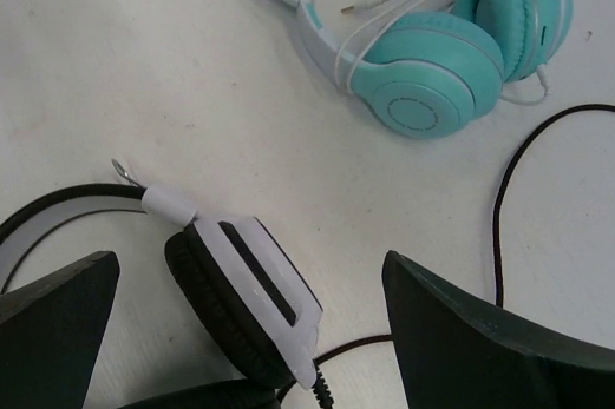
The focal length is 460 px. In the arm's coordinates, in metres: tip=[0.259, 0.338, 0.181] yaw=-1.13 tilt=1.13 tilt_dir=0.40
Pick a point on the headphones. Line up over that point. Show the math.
Headphones: pixel (434, 70)
Spot straight below the gripper: (239, 282)
Gap right in the picture ≈ 0.112 m
Gap up in the picture ≈ 0.127 m
Picture right, in the arm's axes = (cos(yaw), sin(yaw)) = (cos(-1.13), sin(-1.13)) = (0.427, -0.904)
Picture up, in the arm's axes = (-sin(yaw), cos(yaw)) = (0.904, 0.427)
Move = gap right × picture right + gap up × picture up = 0.112 × (0.427, -0.904) + 0.127 × (0.904, 0.427) = (0.163, -0.047) m
Goal = tip + move = (0.259, 0.338) + (0.163, -0.047) = (0.422, 0.291) m
Distance to move = √(0.163² + (-0.047)²) = 0.170 m
Lined up before moving (within 0.02 m)? 0.170 ≥ 0.02, so no
